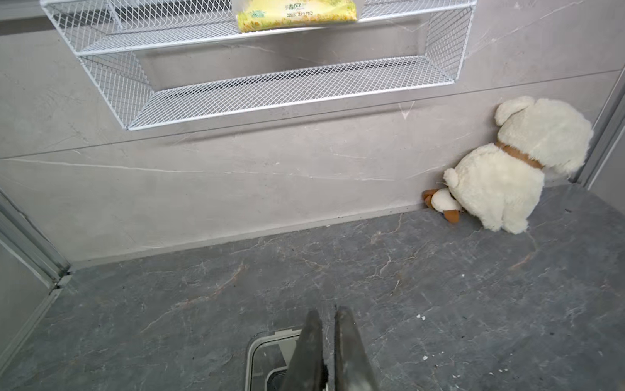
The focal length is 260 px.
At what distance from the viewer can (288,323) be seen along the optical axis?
1.383ft

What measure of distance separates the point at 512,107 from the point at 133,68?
1.982ft

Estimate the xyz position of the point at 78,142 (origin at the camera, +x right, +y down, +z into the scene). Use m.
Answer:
(-0.391, -0.085, 0.462)

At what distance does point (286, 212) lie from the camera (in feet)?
1.910

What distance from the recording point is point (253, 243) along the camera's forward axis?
0.557m

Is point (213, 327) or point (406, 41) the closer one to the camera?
point (406, 41)

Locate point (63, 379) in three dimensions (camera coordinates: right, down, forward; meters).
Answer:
(-0.354, 0.246, 0.414)

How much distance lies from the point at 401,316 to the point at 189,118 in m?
0.397

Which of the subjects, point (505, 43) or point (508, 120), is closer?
point (505, 43)

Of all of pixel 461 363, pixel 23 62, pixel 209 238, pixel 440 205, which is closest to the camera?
pixel 461 363

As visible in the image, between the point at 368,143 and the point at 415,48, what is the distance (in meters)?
0.170

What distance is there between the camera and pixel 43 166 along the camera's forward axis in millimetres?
483

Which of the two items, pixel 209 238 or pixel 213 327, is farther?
pixel 209 238

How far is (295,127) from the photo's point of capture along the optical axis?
47.1 centimetres

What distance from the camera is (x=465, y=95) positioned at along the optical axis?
0.456m

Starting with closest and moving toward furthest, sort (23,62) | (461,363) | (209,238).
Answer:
(461,363) < (23,62) < (209,238)

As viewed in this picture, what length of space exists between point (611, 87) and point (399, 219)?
48.2 centimetres

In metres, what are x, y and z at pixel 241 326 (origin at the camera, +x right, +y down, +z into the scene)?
(-0.109, 0.191, 0.429)

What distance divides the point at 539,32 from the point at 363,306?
521 millimetres

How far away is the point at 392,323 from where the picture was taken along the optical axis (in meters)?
0.395

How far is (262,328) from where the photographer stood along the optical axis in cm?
42.3

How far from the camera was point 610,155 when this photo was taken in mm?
504

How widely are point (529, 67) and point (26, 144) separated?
876mm
